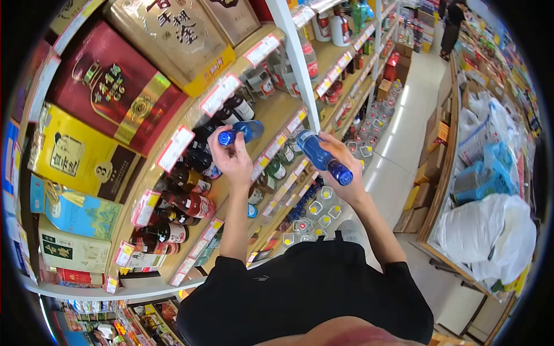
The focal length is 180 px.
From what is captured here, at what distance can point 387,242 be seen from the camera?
0.363 meters

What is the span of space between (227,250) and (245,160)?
0.821 ft

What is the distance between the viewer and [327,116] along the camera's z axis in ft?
2.843

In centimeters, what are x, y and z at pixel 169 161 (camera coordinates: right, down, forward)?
(-20.1, -3.0, 29.6)

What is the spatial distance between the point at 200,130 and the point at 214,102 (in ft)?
0.796

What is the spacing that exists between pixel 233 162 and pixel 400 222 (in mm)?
1611

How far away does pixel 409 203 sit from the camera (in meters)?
1.267

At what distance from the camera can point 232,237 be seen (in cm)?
44.5

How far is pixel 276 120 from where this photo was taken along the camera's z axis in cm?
58.7

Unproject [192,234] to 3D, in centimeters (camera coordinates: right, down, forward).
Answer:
(-28.5, 19.9, 54.8)

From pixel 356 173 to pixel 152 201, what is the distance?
16.92 inches

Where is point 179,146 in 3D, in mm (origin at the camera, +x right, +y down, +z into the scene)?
(-180, -58, 298)

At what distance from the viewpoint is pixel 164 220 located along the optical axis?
0.478 meters

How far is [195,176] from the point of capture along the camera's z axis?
515 millimetres

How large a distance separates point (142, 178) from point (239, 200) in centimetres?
23.8

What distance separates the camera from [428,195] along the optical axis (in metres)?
1.000

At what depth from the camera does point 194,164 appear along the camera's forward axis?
1.730 ft

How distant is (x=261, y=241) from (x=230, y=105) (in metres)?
0.857
